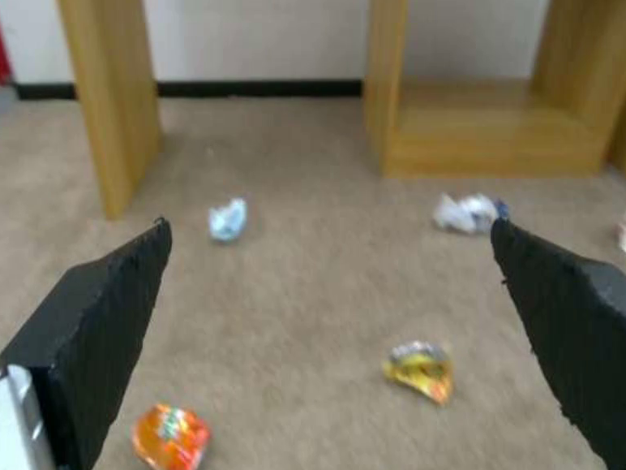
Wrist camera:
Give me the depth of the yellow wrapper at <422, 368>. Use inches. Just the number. 22.6
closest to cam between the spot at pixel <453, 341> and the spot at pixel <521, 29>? spot at pixel <453, 341>
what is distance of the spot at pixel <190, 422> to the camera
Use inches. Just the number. 20.0
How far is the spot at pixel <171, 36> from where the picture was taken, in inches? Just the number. 51.9
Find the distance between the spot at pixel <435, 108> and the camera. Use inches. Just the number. 44.1
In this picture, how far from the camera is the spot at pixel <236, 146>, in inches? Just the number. 44.7
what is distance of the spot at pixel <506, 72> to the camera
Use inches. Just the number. 54.9
